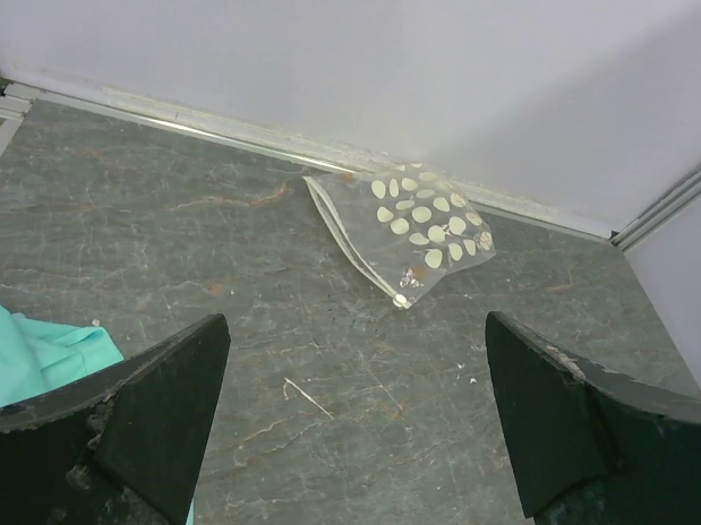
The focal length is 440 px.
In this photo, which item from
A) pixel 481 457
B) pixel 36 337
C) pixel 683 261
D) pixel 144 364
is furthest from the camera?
pixel 683 261

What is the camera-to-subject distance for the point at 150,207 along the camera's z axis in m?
0.56

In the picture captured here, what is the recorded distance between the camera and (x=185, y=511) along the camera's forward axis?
11.2cm

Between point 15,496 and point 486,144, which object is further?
point 486,144

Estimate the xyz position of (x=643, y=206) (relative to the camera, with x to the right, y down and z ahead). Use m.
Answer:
(0.638, -0.122, 0.938)

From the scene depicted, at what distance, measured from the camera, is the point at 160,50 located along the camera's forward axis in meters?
0.61

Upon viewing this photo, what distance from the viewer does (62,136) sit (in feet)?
1.88

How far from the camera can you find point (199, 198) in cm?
59.7

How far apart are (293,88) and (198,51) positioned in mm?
139

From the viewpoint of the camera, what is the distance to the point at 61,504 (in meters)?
0.07

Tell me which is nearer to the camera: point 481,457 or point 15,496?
point 15,496

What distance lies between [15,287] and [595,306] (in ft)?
2.81

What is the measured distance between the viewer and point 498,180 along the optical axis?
0.85m

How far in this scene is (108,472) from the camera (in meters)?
0.08

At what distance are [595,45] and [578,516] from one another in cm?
74.6

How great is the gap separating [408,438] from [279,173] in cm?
42.3

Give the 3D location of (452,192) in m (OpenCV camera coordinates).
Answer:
(0.166, -0.113, 0.717)

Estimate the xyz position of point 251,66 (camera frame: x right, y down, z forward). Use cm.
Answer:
(-14.1, -28.1, 63.5)

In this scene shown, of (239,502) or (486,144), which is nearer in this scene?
(239,502)

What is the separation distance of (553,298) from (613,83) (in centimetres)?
36.4

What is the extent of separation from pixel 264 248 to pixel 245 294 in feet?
0.26

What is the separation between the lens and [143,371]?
0.315 ft

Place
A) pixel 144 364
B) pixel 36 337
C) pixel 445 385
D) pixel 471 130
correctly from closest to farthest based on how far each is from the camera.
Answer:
1. pixel 144 364
2. pixel 36 337
3. pixel 445 385
4. pixel 471 130
